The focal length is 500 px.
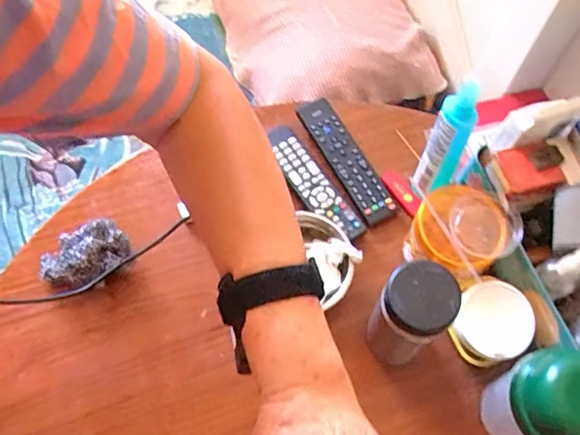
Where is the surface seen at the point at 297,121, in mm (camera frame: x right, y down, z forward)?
(11, -127, 670)

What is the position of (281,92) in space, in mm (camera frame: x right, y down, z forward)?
(-15, -224, 910)

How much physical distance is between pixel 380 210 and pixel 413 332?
0.22 meters

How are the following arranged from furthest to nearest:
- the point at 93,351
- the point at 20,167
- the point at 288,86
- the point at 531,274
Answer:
the point at 20,167 → the point at 288,86 → the point at 93,351 → the point at 531,274

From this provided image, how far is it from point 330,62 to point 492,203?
0.43 metres

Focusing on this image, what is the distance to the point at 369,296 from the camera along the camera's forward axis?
0.60 m

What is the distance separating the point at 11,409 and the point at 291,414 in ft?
1.33

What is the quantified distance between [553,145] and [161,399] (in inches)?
19.87

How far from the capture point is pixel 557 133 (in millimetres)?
529

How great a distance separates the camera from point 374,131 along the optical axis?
70.7 cm

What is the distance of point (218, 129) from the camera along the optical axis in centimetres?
34.1

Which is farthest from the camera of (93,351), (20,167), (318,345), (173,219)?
(20,167)

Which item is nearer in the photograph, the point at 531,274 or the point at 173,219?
the point at 531,274

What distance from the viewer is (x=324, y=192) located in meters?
0.63

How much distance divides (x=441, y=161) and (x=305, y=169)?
169mm

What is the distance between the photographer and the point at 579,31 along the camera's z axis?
0.65 meters

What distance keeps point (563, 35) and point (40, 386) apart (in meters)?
0.78

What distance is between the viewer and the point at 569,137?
532mm

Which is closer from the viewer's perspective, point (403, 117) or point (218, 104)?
point (218, 104)

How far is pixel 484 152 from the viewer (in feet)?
1.93

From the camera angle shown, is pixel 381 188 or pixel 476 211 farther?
pixel 381 188

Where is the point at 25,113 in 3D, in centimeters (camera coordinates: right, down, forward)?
(-15.0, -5.9, 29.7)

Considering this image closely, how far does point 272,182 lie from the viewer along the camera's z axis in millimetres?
346
